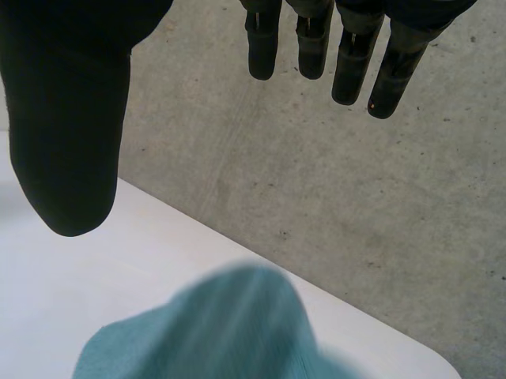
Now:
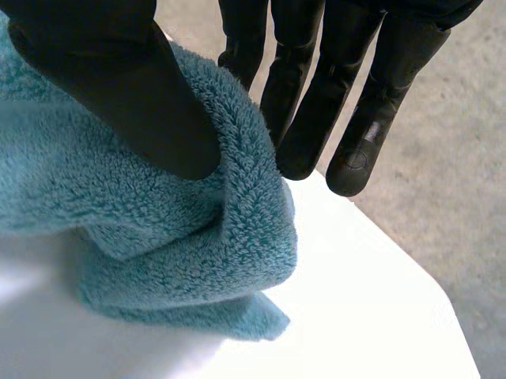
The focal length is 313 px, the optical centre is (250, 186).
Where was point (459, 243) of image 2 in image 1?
[445, 312]
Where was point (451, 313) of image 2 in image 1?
out of view
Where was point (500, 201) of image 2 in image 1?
[463, 267]
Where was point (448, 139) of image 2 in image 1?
[400, 225]
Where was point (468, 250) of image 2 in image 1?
[456, 317]
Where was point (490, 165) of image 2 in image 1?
[442, 239]
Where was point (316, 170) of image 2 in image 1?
[298, 277]
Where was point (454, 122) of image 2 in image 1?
[399, 210]
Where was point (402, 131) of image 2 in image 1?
[360, 226]
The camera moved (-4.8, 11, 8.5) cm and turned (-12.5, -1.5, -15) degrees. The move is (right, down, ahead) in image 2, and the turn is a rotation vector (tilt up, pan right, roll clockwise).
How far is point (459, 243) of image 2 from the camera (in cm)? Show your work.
Same point in image 1: (445, 312)
Lens distortion: small
Without the rotation = (445, 312) rotated by (12.5, 1.5, 15) degrees = (413, 283)
Shift in x = 413 - 459 = -46 px
Pixels from centre = 413 - 250 = 163 px
Depth = (focal length * move right - pixels from centre * move ahead) / shift = (313 * (-4.8) - 163 * 8.5) / (-46) = (-1502.4 - 1385.5) / (-46) = -2887.9 / (-46) = 62.8 cm
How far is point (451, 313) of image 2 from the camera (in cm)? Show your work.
Same point in image 1: out of view, so can't triangulate
Depth by eye ~ 55.3 cm
